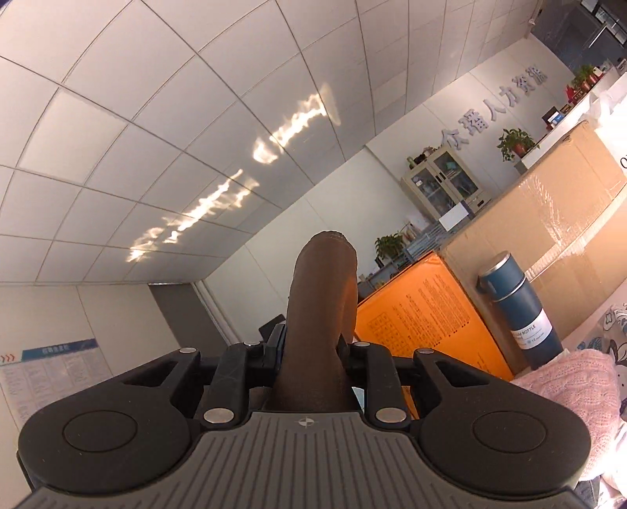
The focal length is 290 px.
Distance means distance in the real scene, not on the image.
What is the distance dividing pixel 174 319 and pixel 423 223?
358.3 cm

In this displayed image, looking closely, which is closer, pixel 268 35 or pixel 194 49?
pixel 194 49

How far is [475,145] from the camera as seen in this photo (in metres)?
3.488

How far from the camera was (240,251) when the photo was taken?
455.5cm

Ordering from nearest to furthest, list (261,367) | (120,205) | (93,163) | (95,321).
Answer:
(261,367)
(93,163)
(120,205)
(95,321)

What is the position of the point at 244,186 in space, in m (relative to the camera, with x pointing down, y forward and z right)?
(-0.829, 3.144, -0.657)

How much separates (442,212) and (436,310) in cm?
342.1

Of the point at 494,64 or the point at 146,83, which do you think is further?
the point at 494,64

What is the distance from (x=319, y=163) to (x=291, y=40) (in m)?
2.154

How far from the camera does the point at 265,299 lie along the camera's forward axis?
435.2 cm

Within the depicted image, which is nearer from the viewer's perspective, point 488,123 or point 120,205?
point 120,205

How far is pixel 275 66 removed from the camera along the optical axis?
1.847m

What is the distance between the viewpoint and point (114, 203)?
2003 millimetres

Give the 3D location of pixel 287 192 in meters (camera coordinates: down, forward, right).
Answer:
(-0.932, 3.951, -0.231)

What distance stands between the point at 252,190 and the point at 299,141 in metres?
0.804

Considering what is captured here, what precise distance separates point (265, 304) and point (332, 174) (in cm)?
218.3

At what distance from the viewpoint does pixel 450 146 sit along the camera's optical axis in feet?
11.050

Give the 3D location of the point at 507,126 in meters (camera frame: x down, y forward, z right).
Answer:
(-2.058, 3.325, 3.112)

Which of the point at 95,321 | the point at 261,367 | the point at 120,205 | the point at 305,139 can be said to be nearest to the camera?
the point at 261,367

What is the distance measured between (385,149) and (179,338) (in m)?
3.857

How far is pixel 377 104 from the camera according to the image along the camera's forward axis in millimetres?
3174

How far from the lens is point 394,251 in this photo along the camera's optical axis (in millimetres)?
3705

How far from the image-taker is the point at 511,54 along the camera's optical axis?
3159 mm
